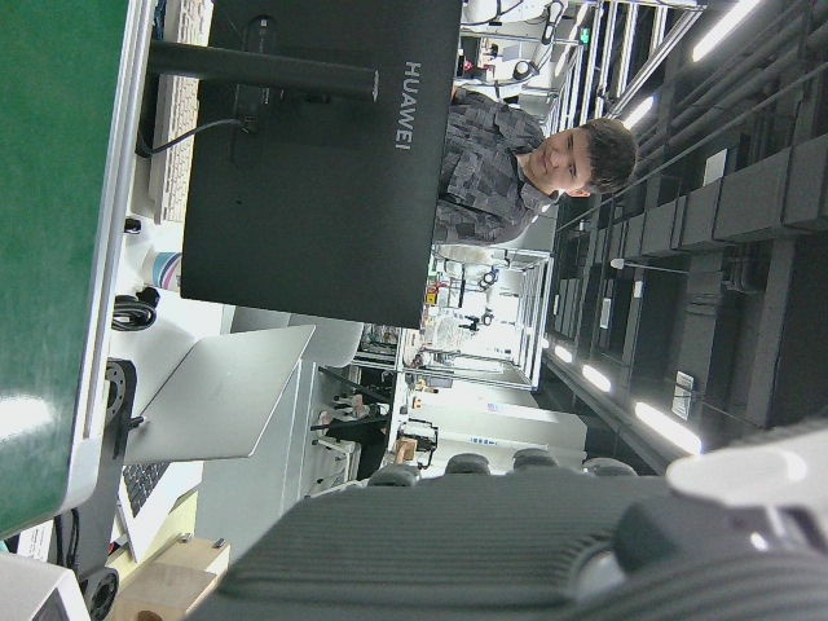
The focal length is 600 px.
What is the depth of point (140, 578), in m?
0.926
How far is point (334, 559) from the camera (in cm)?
9.2
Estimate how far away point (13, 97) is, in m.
0.244
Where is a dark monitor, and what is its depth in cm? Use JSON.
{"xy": [324, 144], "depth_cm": 75.0}
